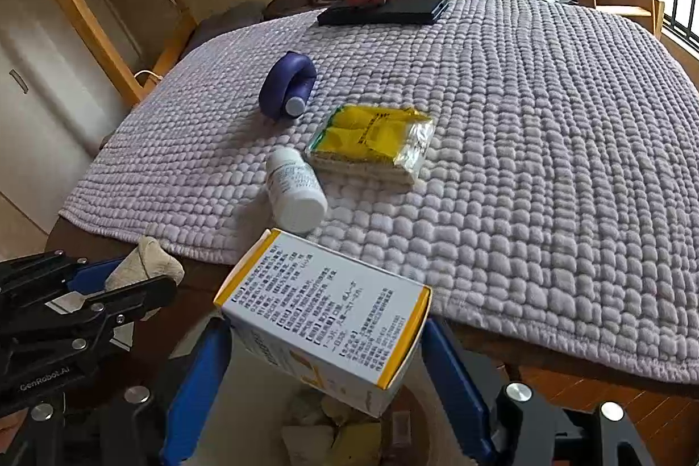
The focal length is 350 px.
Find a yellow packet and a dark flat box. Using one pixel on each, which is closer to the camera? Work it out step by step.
Yellow packet: pixel (371, 141), depth: about 21.2 cm
Dark flat box: pixel (383, 11), depth: about 34.7 cm
Depths: 21.2 < 34.7
Answer: yellow packet
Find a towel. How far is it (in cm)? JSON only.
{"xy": [147, 261], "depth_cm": 17.7}
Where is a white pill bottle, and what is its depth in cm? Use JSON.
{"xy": [295, 190], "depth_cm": 19.6}
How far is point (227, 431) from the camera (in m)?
0.332
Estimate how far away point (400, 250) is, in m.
0.189
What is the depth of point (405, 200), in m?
0.206
